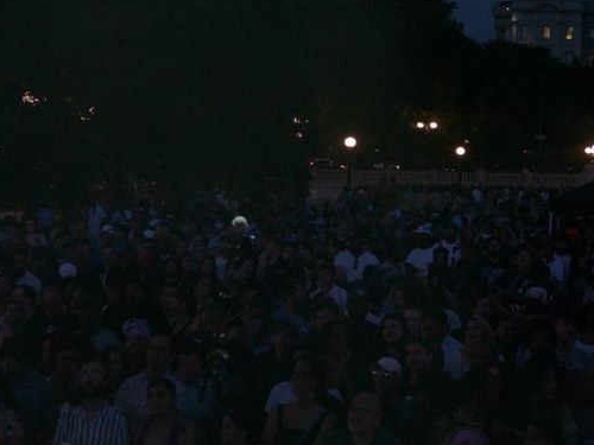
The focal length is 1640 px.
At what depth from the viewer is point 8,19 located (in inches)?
1212

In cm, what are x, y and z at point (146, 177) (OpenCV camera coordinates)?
(-354, -106, 3846)

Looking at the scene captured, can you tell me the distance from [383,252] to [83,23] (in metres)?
13.0

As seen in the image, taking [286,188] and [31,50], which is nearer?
[31,50]

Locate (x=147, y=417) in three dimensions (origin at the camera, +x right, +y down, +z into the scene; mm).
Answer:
(-749, 977, 8244)

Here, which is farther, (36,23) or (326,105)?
(326,105)

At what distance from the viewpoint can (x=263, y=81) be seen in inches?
1575

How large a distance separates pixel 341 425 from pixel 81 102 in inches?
1038

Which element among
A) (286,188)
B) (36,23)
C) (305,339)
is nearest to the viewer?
(305,339)

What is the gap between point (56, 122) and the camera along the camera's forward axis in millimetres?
32235

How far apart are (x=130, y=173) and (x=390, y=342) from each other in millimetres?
27600

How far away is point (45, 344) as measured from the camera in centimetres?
1030

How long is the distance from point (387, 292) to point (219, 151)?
79.6 feet

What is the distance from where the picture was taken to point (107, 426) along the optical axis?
8167mm

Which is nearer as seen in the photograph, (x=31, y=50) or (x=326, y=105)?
(x=31, y=50)

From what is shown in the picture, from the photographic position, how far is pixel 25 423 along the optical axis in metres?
8.83

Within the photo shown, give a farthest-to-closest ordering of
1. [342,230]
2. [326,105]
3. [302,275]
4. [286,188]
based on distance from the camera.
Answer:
[326,105] → [286,188] → [342,230] → [302,275]

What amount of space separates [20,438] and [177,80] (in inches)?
1141

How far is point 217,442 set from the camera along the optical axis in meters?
5.85

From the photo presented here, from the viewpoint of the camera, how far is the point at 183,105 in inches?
1435

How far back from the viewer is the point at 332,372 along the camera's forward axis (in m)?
9.12

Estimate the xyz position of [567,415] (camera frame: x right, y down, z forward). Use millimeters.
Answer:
(1361, 975, 8394)

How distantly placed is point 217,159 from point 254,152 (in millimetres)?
1813
